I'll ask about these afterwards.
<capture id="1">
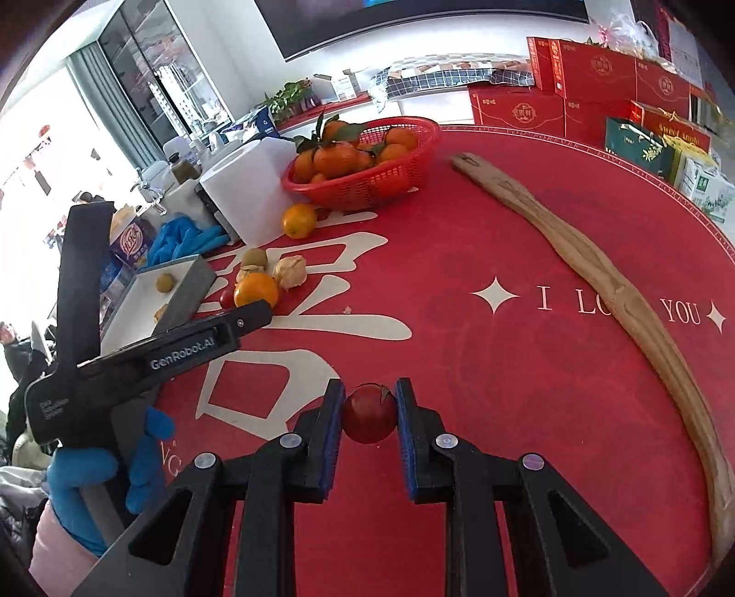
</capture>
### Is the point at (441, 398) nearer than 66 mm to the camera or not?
No

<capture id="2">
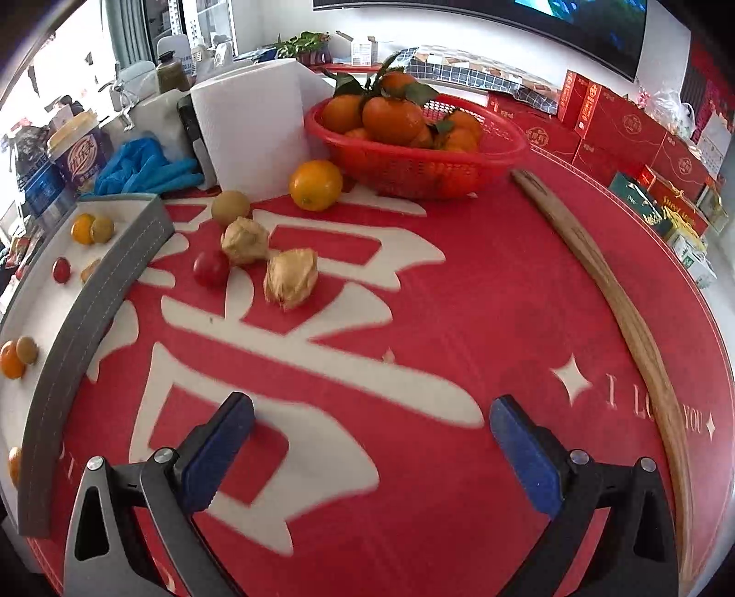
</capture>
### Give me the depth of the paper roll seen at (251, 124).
The paper roll seen at (251, 124) sits about 138 mm away.

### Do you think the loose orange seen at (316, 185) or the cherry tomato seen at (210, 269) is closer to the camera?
The nearer one is the cherry tomato.

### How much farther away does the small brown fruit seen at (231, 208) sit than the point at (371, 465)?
59 mm more distance.

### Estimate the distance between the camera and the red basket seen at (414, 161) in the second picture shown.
141 mm or so.

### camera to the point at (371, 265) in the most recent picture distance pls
Around 153 mm.

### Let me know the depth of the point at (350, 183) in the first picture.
About 212 mm from the camera.

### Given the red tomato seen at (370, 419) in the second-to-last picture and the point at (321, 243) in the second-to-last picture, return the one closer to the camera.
The red tomato seen at (370, 419) in the second-to-last picture, it seems.

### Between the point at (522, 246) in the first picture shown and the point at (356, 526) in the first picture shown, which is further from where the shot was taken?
The point at (522, 246) in the first picture shown is the more distant one.

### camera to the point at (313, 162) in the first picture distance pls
The point at (313, 162) in the first picture sits about 240 mm away.

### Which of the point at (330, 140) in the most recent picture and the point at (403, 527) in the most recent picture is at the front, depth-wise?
The point at (403, 527) in the most recent picture is in front.

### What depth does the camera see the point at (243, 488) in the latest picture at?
It's about 92 mm away.

